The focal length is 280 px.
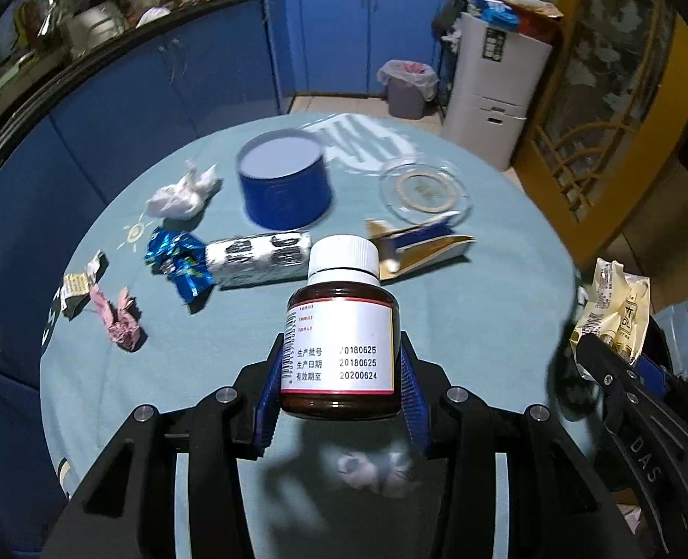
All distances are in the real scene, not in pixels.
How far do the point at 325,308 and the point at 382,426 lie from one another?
0.103 m

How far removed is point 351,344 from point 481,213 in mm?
209

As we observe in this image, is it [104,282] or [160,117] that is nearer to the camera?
[104,282]

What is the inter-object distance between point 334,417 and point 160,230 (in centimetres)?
22.4

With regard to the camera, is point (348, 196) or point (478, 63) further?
point (478, 63)

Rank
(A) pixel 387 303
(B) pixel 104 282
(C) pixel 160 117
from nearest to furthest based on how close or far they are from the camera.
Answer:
(A) pixel 387 303 → (B) pixel 104 282 → (C) pixel 160 117

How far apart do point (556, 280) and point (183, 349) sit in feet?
1.002

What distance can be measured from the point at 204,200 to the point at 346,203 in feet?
0.448

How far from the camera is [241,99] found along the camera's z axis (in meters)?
0.866

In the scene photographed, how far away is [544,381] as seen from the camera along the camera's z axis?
0.159m

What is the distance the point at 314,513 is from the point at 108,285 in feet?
0.838

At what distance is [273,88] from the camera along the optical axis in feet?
3.751

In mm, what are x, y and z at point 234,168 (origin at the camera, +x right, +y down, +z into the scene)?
(-116, -117, 270)

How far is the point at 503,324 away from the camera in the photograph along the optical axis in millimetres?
183

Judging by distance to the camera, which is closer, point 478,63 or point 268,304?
point 268,304

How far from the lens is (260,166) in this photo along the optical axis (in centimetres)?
19.3

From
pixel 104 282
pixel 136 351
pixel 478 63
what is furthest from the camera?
pixel 478 63

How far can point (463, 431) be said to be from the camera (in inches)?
2.41

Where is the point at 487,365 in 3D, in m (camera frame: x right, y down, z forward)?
(0.097, 0.058, 0.169)

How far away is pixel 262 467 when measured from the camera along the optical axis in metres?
0.139

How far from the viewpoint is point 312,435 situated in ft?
0.493

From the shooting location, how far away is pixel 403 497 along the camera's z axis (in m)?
0.129

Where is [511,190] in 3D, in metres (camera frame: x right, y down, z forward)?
(0.178, -0.093, 0.253)
